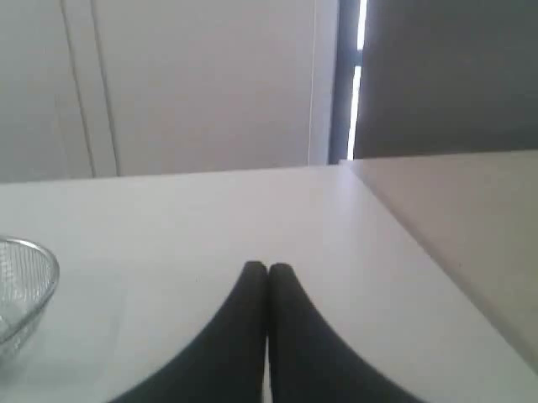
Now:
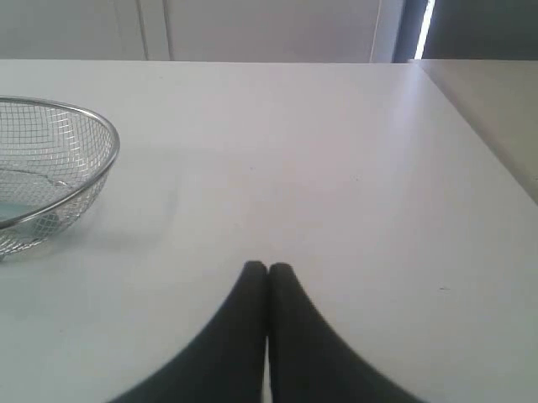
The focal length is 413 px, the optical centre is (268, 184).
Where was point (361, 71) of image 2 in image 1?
[298, 174]
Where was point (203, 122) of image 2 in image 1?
[148, 236]
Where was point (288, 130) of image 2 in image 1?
[233, 237]
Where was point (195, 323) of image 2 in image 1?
out of view
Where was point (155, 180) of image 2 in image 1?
[98, 304]
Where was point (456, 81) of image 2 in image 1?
[383, 178]
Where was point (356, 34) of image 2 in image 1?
[292, 137]
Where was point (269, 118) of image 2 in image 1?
[214, 227]
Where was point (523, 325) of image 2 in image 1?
out of view
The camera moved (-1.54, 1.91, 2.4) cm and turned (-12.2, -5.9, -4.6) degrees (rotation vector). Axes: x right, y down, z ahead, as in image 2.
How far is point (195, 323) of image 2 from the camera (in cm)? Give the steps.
Same point in image 1: out of view, so can't triangulate
Estimated depth ≈ 28.0 cm
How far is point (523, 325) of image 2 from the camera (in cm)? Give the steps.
Same point in image 1: out of view, so can't triangulate
Estimated depth ≈ 27.6 cm
